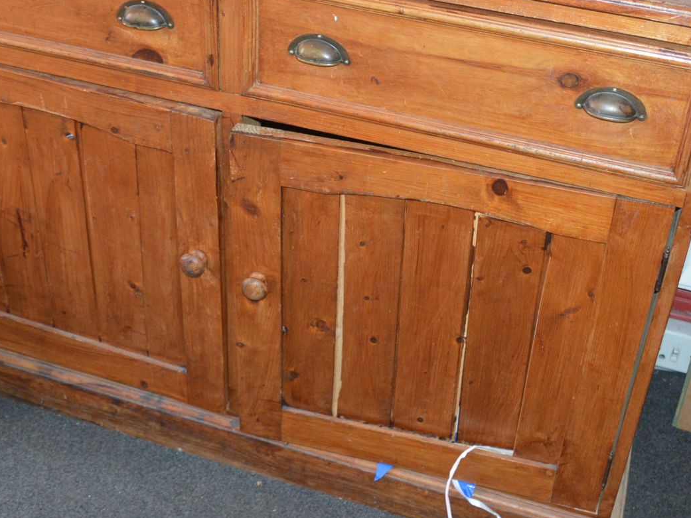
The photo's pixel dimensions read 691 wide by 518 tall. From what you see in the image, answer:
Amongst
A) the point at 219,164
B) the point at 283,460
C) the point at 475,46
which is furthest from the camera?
the point at 283,460

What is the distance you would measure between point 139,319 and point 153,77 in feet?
1.52

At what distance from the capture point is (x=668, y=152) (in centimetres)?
117

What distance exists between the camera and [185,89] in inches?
53.6

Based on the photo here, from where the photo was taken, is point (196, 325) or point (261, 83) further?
point (196, 325)

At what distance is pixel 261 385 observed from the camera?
161 cm

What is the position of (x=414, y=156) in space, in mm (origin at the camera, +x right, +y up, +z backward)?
(91, 135, -1300)

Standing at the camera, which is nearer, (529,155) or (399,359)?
(529,155)

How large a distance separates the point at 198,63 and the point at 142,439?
2.46 feet

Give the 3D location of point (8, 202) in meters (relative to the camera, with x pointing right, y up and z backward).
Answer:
(-0.55, 0.09, -1.61)

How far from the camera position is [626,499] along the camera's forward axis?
169cm

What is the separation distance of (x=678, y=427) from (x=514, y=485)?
44cm

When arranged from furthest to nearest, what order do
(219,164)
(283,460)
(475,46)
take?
1. (283,460)
2. (219,164)
3. (475,46)

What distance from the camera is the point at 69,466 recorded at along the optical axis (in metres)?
1.73

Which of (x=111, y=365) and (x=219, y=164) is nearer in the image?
(x=219, y=164)

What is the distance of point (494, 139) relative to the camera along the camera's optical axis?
4.05 feet

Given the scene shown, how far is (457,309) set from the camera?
56.0 inches

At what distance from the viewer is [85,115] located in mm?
1440

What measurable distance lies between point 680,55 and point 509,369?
542 mm

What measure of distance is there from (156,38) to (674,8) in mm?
673

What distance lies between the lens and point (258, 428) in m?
1.67

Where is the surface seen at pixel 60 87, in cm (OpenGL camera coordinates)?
(-41, 25, -143)
